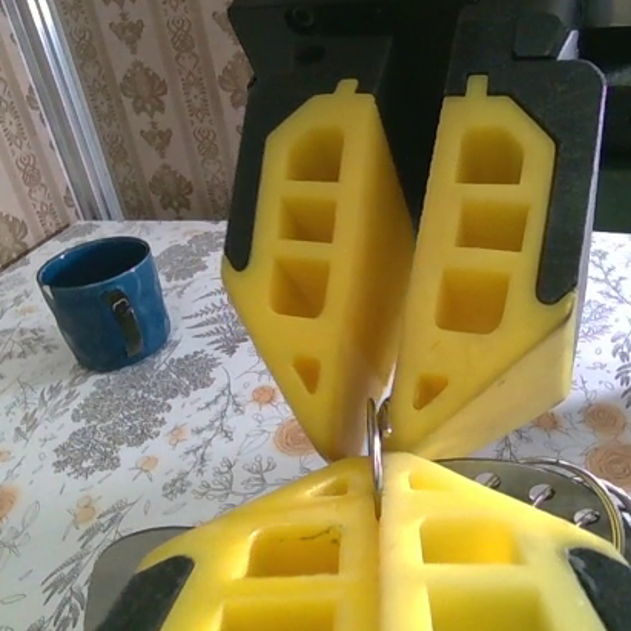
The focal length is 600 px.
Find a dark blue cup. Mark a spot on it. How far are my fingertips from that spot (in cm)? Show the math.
Where the fingertips would meet: pixel (380, 485), depth ~ 9.4 cm
Dark blue cup: pixel (103, 292), depth ~ 45.4 cm
Ahead = object depth - fingertip depth = 45.4 - 9.4 = 36.0 cm
Right of the fingertips ~ -20.4 cm
Down from the fingertips ~ -1.5 cm
Total distance = sqrt(ahead**2 + right**2 + down**2) = sqrt(36.0**2 + (-20.4)**2 + (-1.5)**2) = 41.4 cm
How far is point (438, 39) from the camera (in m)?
0.12
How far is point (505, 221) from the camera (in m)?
0.10
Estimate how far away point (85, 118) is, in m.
0.80
